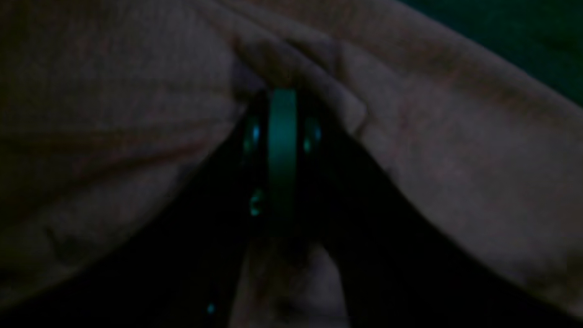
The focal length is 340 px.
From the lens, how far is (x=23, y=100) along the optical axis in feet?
0.425

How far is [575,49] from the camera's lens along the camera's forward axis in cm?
9.6

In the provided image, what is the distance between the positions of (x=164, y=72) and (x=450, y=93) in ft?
0.317

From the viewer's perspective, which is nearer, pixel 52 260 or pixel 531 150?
pixel 531 150

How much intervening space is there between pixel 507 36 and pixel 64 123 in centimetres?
15.6

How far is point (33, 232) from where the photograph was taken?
0.495ft

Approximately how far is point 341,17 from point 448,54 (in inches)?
1.36

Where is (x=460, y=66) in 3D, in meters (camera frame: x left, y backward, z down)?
(-0.052, -0.103, -0.030)

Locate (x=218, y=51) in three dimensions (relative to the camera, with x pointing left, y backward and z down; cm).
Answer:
(2.5, -11.3, -3.8)

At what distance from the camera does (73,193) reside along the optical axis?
0.143m

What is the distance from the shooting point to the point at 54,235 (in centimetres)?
15.1

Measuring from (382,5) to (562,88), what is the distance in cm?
5.9

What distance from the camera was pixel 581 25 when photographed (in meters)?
0.094

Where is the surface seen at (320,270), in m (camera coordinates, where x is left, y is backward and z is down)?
(-0.011, -0.133, 0.040)

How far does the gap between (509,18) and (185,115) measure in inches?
4.25

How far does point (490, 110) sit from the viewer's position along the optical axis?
10.7 cm

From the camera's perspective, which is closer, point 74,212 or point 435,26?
point 435,26

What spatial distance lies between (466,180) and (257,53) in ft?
0.269

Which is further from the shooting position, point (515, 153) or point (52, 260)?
point (52, 260)

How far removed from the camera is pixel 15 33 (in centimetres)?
12.4

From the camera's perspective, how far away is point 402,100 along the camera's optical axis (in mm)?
111
